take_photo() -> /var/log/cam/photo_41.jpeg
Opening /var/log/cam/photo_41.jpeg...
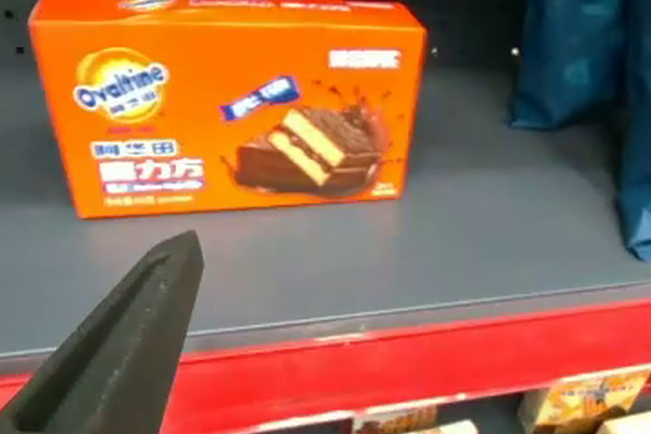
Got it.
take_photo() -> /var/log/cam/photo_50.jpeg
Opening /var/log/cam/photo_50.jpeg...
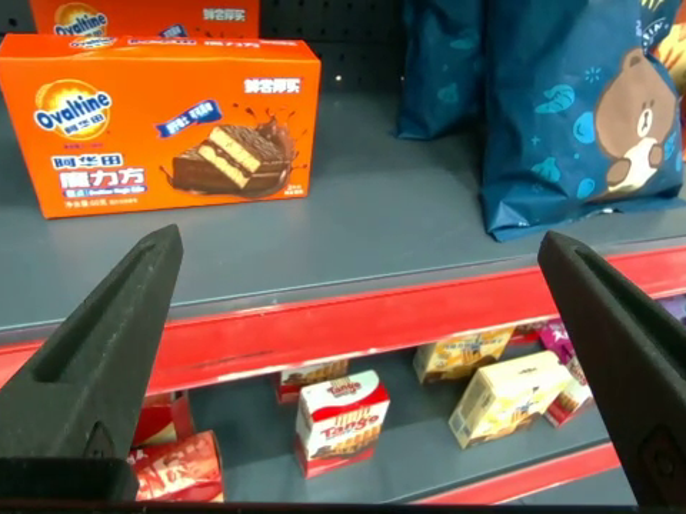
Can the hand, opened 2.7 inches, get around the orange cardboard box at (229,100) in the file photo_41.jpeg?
No.
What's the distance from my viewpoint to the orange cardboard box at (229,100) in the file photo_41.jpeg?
The orange cardboard box at (229,100) in the file photo_41.jpeg sits about 11.4 inches away.
